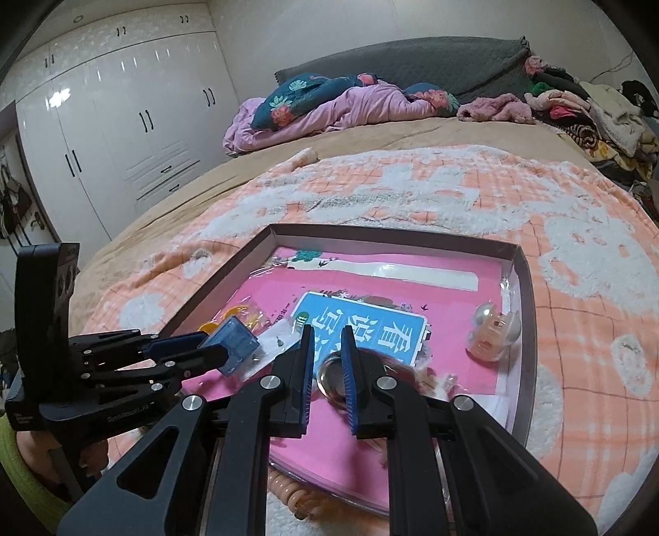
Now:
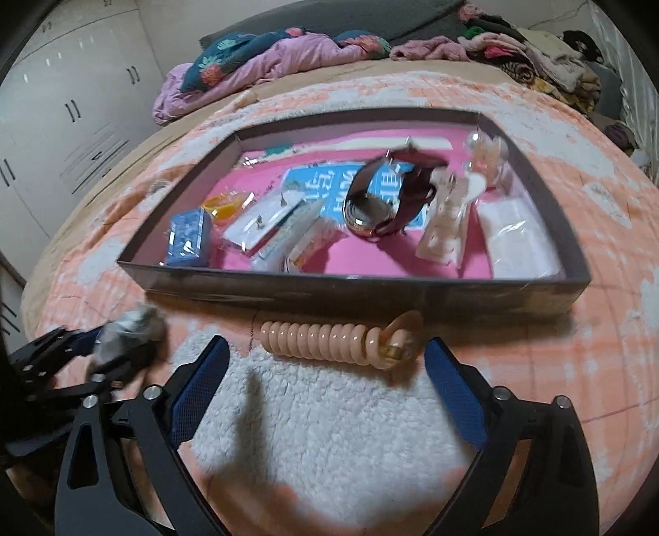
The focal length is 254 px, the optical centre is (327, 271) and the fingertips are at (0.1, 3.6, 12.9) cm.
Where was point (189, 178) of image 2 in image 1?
[223, 272]
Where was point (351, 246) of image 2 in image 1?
[322, 413]
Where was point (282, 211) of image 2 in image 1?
[278, 355]
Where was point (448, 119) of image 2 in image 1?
[483, 251]
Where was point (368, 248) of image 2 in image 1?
[333, 422]
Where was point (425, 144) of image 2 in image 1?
[450, 282]
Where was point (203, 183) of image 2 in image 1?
[234, 279]
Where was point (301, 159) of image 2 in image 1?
[322, 278]
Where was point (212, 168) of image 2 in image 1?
[245, 263]
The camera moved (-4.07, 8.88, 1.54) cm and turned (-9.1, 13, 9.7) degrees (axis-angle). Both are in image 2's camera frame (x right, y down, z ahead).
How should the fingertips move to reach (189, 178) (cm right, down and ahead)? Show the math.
Match in image 1: (223, 272)
Lens distortion: too large to triangulate
Depth by eye ≈ 22.3 cm
Right of the camera ≈ -14.4 cm
Down from the camera ≈ -9.7 cm
Offset = (right, down, depth) - fingertips = (-14.4, -9.7, 22.3) - (0.1, 3.6, 12.9) = (-14.5, -13.3, 9.4) cm
Between the fingers? no
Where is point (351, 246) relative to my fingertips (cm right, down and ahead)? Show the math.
Match in image 1: (322, 413)
Lens distortion: too large to triangulate
Depth by eye ≈ 15.6 cm
Right of the camera = (x - centre x) * depth / focal length = (351 - 327) * 15.6 / 254 = 1.5 cm
Down from the camera = (y - centre y) * depth / focal length = (246 - 271) * 15.6 / 254 = -1.5 cm
Offset = (right, down, depth) - fingertips = (1.5, -1.5, 15.6) - (0.1, 3.6, 12.9) = (1.4, -5.1, 2.7) cm
Between the fingers? no
